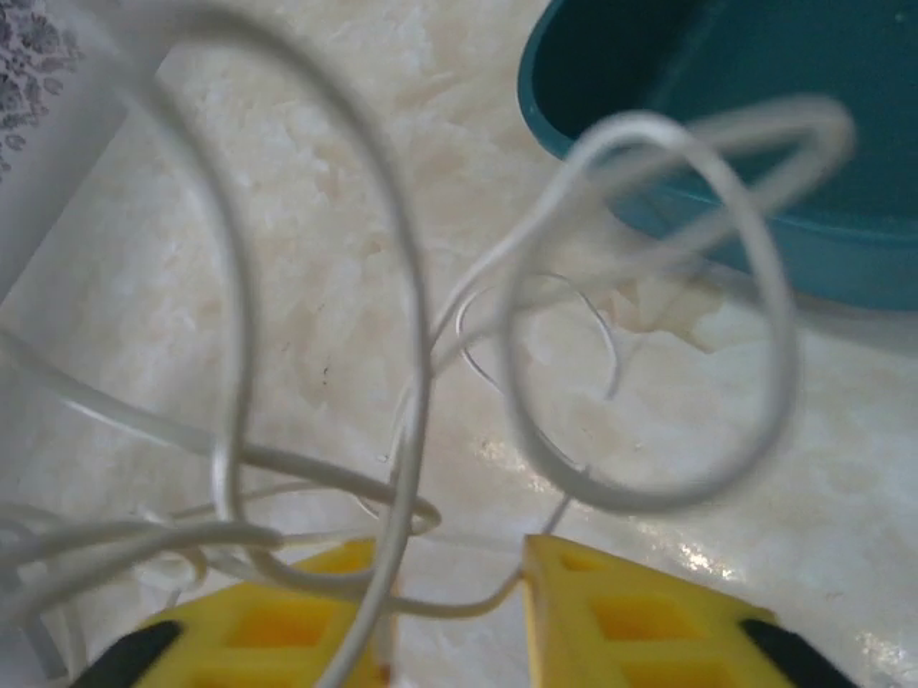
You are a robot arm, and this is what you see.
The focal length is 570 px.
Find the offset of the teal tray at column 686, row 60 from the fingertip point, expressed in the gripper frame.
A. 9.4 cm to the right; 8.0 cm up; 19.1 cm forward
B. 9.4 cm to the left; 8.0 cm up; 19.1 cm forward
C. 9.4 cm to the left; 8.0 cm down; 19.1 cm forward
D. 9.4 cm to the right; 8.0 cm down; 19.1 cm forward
A. 9.4 cm to the right; 8.0 cm up; 19.1 cm forward

